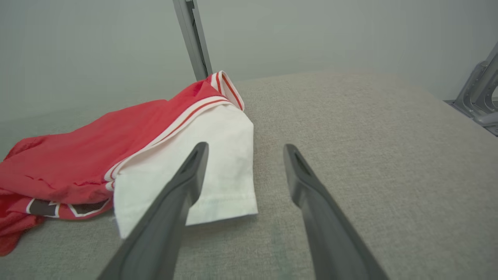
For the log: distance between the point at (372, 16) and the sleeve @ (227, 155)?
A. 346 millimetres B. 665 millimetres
B. 665 millimetres
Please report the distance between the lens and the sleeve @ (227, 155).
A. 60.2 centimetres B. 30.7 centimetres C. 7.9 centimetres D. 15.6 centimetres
D. 15.6 centimetres
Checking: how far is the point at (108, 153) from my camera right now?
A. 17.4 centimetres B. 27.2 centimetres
A. 17.4 centimetres
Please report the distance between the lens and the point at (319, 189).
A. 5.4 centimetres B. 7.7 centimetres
B. 7.7 centimetres
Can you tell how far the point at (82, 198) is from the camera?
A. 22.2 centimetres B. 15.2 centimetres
B. 15.2 centimetres
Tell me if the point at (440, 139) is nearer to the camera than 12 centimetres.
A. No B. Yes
A. No
